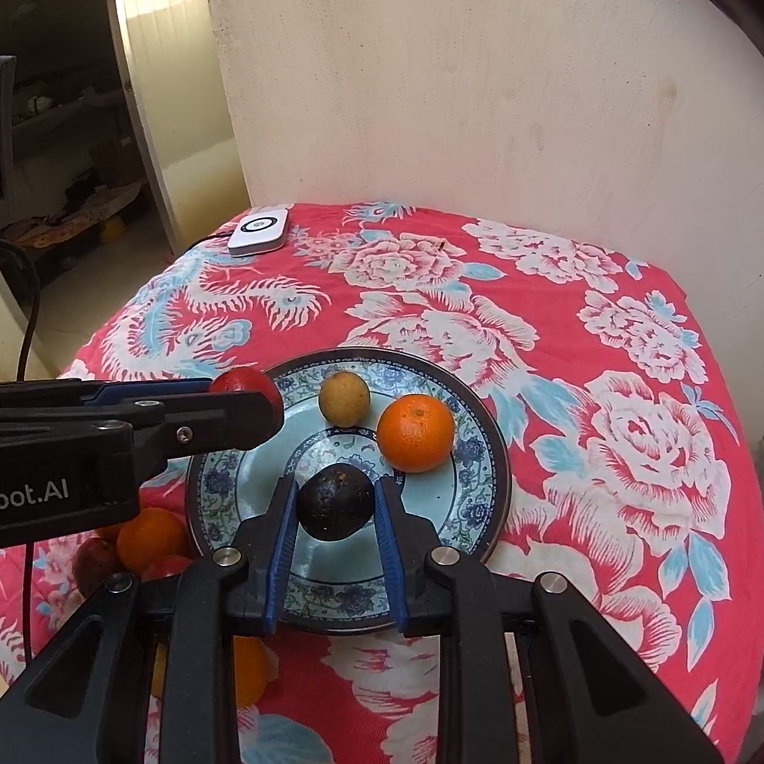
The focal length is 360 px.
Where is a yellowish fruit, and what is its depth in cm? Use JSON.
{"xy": [343, 398], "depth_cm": 17.2}
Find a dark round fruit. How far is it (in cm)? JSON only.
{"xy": [335, 500], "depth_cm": 11.1}
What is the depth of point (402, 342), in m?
0.230
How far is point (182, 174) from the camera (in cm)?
121.4
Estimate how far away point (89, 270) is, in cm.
193.5
